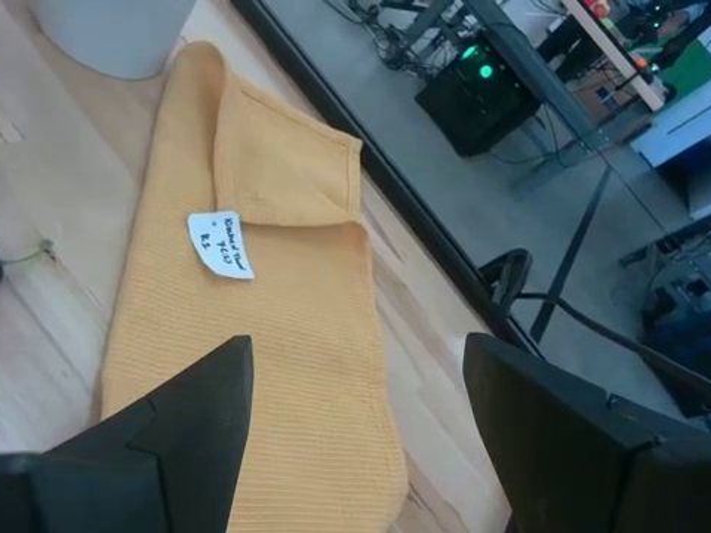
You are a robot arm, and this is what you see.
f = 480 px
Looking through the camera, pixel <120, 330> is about 9.3 in away.
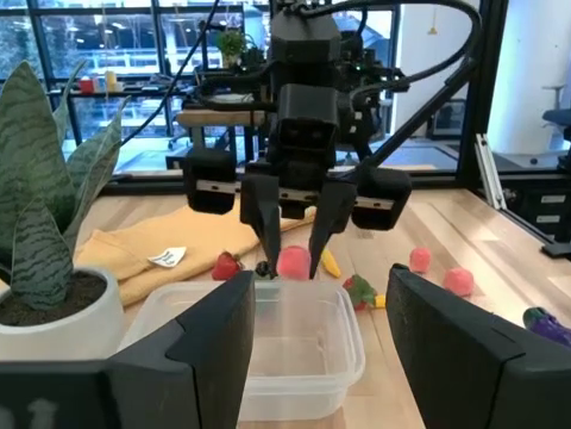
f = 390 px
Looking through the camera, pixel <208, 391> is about 2.5 in away.
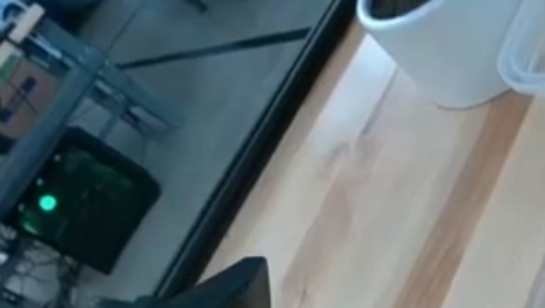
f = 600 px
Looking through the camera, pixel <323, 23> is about 21.1 in away.
